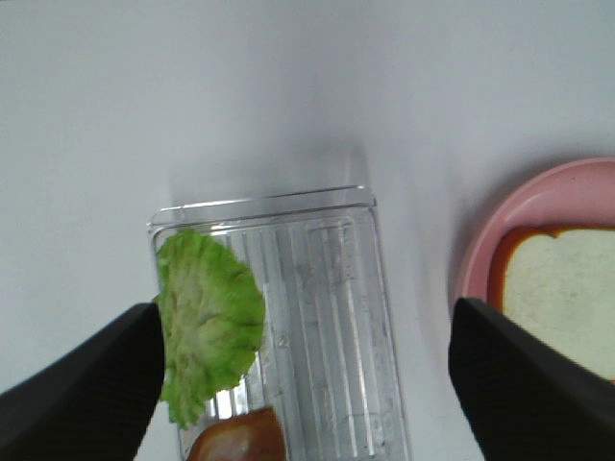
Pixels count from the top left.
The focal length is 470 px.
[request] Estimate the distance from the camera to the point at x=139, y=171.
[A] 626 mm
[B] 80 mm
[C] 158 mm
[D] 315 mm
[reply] [D] 315 mm
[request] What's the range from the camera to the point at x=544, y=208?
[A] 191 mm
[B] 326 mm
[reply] [B] 326 mm
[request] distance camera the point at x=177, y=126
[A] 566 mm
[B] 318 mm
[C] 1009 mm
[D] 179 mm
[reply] [B] 318 mm
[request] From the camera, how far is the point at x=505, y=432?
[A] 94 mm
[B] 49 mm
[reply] [A] 94 mm
